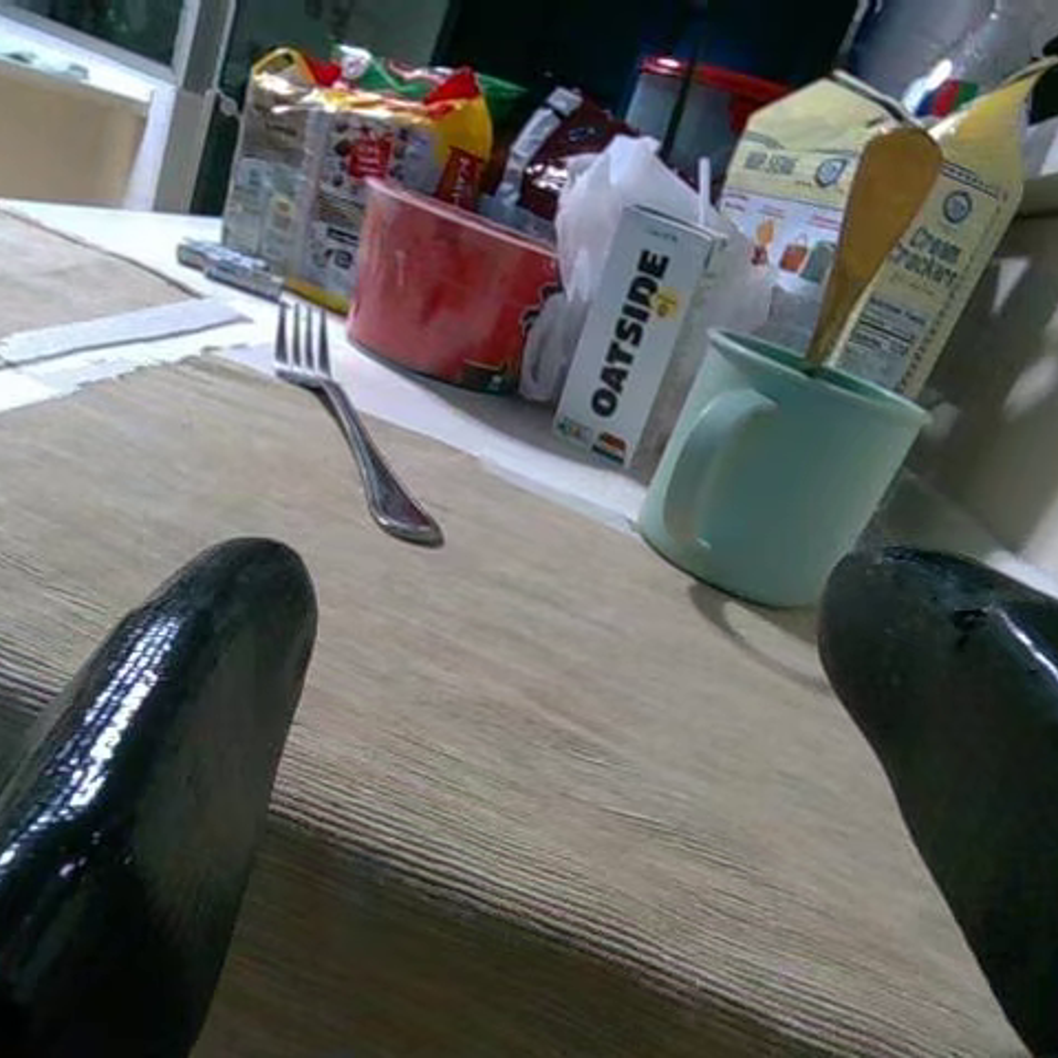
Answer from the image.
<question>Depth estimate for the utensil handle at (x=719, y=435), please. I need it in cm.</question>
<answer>about 30.0 cm</answer>
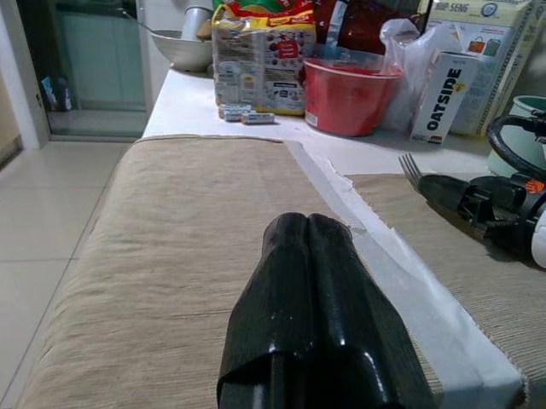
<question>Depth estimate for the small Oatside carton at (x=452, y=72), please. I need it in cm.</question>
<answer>about 42.2 cm</answer>
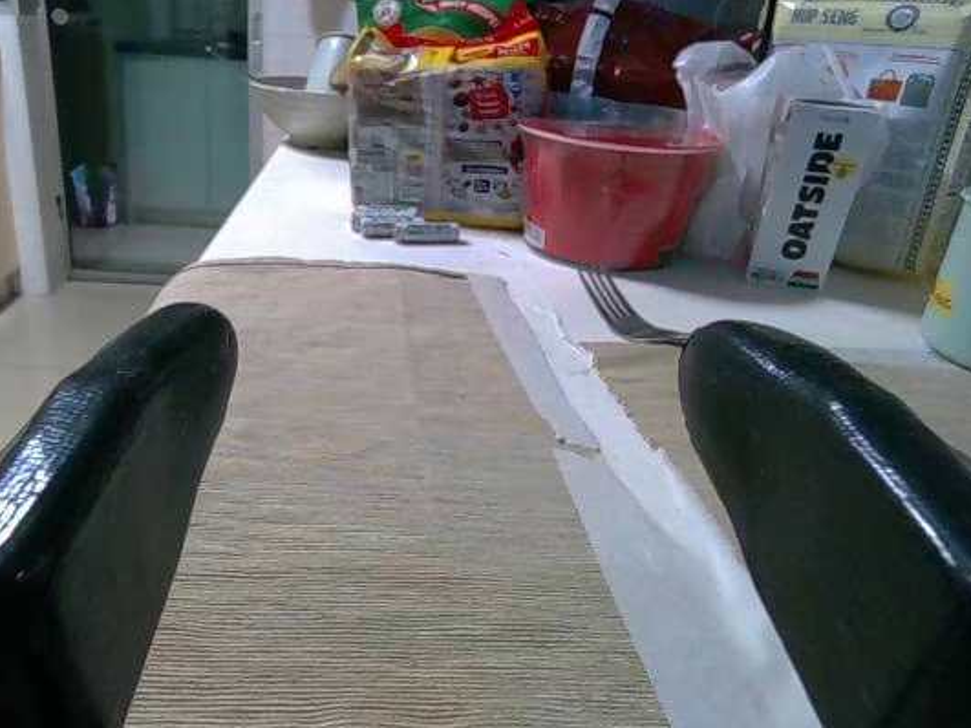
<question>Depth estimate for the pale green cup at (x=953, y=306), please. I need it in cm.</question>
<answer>about 37.5 cm</answer>
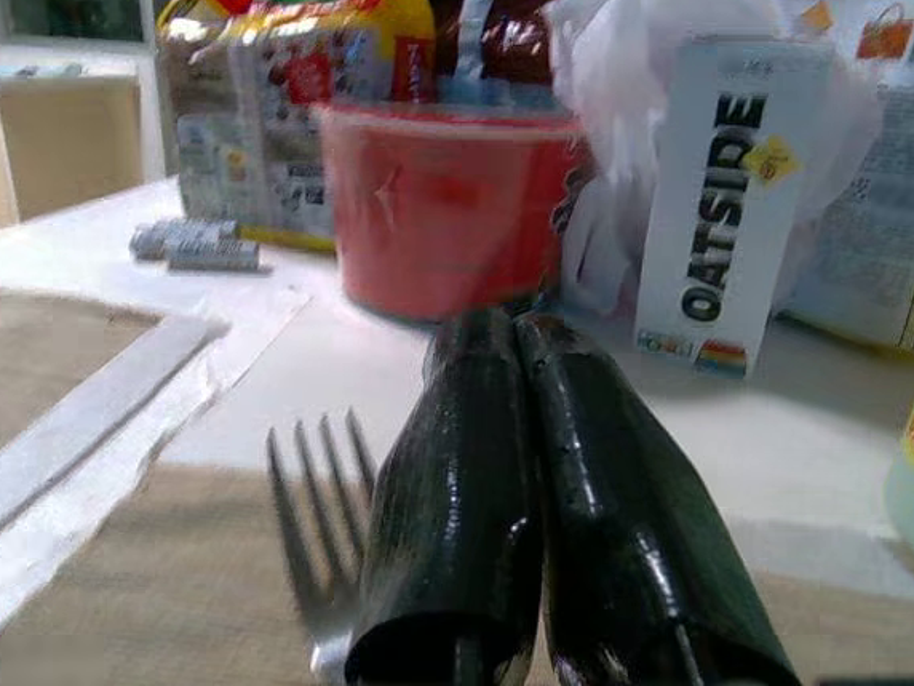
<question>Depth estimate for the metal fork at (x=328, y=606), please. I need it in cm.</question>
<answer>about 13.0 cm</answer>
